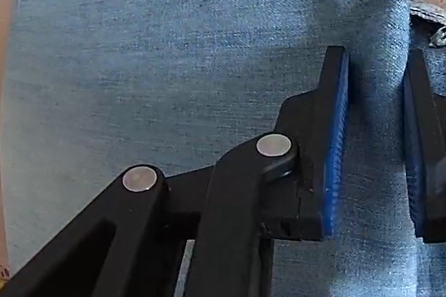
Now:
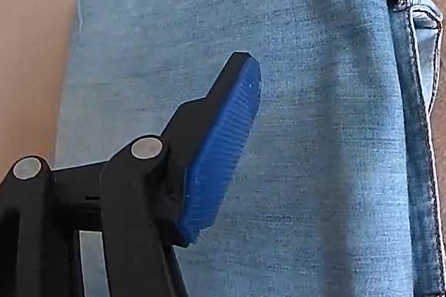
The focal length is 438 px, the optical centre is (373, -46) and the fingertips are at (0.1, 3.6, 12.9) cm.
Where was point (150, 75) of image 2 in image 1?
[94, 88]
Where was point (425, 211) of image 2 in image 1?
out of view
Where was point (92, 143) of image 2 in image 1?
[37, 158]
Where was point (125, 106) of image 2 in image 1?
[69, 121]
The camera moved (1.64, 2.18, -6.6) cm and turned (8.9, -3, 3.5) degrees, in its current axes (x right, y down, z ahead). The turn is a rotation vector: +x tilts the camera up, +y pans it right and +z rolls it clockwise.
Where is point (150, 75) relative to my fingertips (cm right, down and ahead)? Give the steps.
In image 1: (94, 88)
Lens distortion: significant, but it mostly cancels in the depth
With the camera's turn undone = (94, 88) rotated by (-8.9, 3, -3.5) degrees = (120, 178)
Shift in y = 178 - 75 = 103 px
Pixels from centre = 178 - (-46) = 224 px
Depth = (focal length · move down - pixels from centre · move ahead) / shift = (438 · 2.18 - 224 · (-6.6)) / 103 = (954.84 - (-1478.4)) / 103 = 2433.24 / 103 = 23.6 cm
Right of the camera ≈ -13.6 cm
Down from the camera ≈ 7.5 cm
From the fingertips = (right, down, depth) - fingertips = (-13.6, 7.5, 23.6) - (0.1, 3.6, 12.9) = (-13.7, 3.9, 10.7) cm
Between the fingers? no
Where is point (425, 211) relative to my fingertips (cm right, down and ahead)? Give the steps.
In image 1: out of view, so can't triangulate
Estimated depth ≈ 15.6 cm
Right of the camera ≈ 2.2 cm
Down from the camera ≈ 10.6 cm
From the fingertips = (right, down, depth) - fingertips = (2.2, 10.6, 15.6) - (0.1, 3.6, 12.9) = (2.1, 7.0, 2.7) cm
Between the fingers? no
